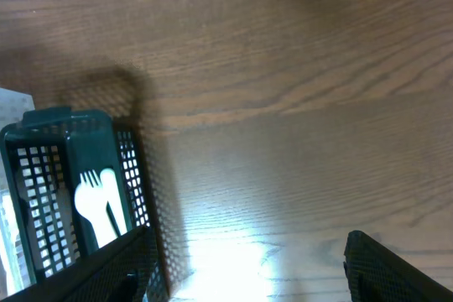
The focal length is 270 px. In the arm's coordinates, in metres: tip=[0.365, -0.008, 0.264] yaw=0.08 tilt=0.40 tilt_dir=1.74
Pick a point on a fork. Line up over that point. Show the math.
Fork: pixel (89, 197)
Where the gripper would land: (256, 168)
Offset right in the picture: about -0.229 m
Offset up in the picture: about -0.041 m
Picture right, in the arm's axes = (cos(yaw), sin(yaw)) = (cos(0.08), sin(0.08)) = (0.997, 0.080)
Picture up, in the arm's axes = (-sin(yaw), cos(yaw)) = (-0.080, 0.997)
Move = offset right * picture right + offset up * picture up = -0.229 * (0.997, 0.080) + (-0.041) * (-0.080, 0.997) = (-0.225, -0.059) m
New position = tip + move = (0.365, -0.008) + (-0.225, -0.059) = (0.140, -0.067) m
Length of the move = sqrt((-0.225)^2 + (-0.059)^2) = 0.233 m
Lined up already (within 0.02 m)? 0.233 >= 0.02, so no
